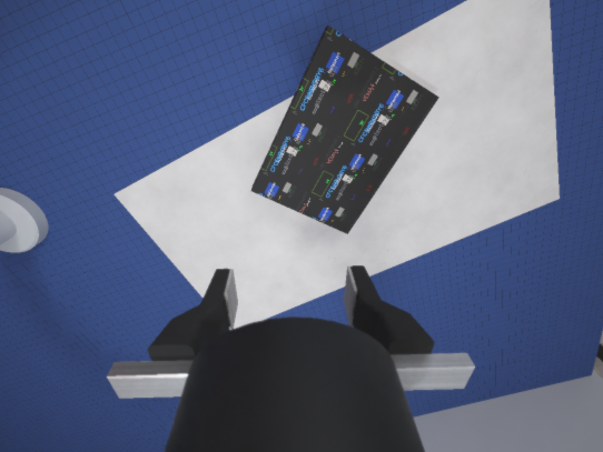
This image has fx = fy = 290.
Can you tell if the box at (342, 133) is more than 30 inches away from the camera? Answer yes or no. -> No
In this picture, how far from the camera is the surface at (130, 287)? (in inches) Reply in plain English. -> The surface at (130, 287) lies at roughly 18.3 inches from the camera.
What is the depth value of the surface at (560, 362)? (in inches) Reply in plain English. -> Along the camera's viewing axis, the surface at (560, 362) is 24.8 inches out.
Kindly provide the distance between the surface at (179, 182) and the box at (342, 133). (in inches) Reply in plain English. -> A string stretched from the surface at (179, 182) to the box at (342, 133) would measure 8.7 inches.
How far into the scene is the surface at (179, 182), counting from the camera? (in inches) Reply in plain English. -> Measured from the camera, the surface at (179, 182) is 15.4 inches away.
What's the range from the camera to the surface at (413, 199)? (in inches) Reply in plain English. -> The photo places the surface at (413, 199) at a depth of 16.9 inches.
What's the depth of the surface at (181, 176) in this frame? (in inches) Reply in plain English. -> From where the picture was taken, the surface at (181, 176) is about 15.3 inches away.
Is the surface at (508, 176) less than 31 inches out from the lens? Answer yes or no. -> Yes
